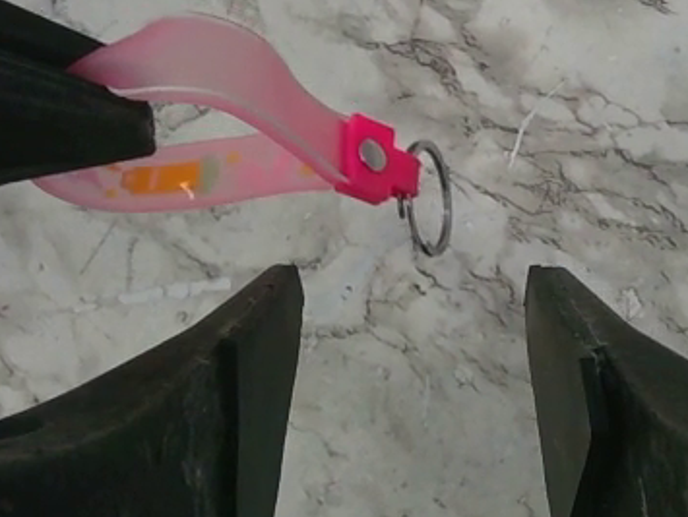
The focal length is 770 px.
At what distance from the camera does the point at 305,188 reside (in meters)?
0.172

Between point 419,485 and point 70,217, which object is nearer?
point 419,485

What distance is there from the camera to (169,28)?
0.466 ft

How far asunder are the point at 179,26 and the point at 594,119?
0.192 metres

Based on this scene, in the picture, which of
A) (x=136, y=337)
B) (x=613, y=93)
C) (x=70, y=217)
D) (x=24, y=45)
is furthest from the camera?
(x=70, y=217)

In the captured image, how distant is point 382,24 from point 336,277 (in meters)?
0.117

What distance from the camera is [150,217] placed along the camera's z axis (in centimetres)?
38.0

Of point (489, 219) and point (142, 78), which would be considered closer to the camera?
point (142, 78)

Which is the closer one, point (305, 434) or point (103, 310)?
point (305, 434)

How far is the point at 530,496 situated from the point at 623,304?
0.248ft

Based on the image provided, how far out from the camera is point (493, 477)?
28.0 cm

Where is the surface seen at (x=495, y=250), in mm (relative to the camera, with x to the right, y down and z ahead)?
(59, -3, 295)

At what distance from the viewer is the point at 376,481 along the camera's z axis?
0.986 ft

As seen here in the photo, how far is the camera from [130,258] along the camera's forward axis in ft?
1.249

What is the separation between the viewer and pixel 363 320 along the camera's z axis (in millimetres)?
316

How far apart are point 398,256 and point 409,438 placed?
0.234ft

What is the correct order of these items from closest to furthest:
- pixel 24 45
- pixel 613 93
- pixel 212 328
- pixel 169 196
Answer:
pixel 212 328, pixel 24 45, pixel 169 196, pixel 613 93

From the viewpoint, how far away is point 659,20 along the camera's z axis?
0.280 m

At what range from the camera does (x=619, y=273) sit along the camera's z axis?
0.271 metres

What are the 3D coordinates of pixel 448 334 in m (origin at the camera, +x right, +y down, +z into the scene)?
(0.041, 0.029, 0.298)

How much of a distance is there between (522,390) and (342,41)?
17.7 cm

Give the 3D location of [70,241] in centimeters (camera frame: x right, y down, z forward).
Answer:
(-13.5, -1.0, 40.2)
